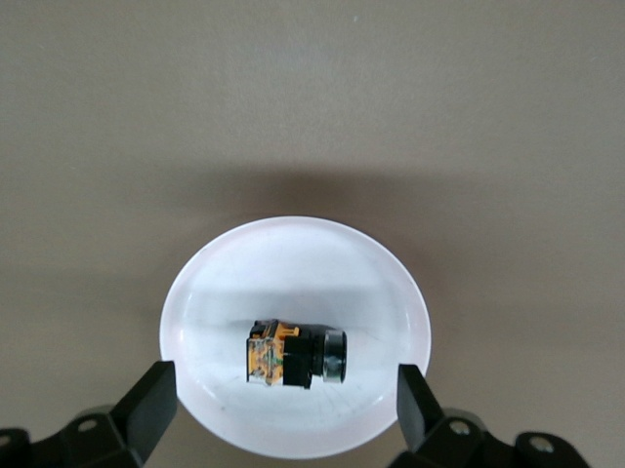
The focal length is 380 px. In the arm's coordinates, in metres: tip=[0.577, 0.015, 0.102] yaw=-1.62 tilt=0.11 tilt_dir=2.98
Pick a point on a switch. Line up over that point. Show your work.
Switch: at (293, 356)
Spot straight below the gripper: (299, 288)
Gap right in the picture ≈ -0.004 m
Gap up in the picture ≈ -0.037 m
Picture right, in the arm's axes = (cos(yaw), sin(yaw)) = (cos(-1.62), sin(-1.62)) = (-0.049, -0.999)
Picture up, in the arm's axes = (-sin(yaw), cos(yaw)) = (0.999, -0.049)
Move = gap right · picture right + gap up · picture up = -0.004 · (-0.049, -0.999) + (-0.037) · (0.999, -0.049) = (-0.037, 0.006) m
New position = tip + move = (0.577, 0.015) + (-0.037, 0.006) = (0.540, 0.021) m
Length of the move = √((-0.037)² + 0.006²) = 0.037 m
Lined up before moving (within 0.02 m)? 0.037 ≥ 0.02, so no
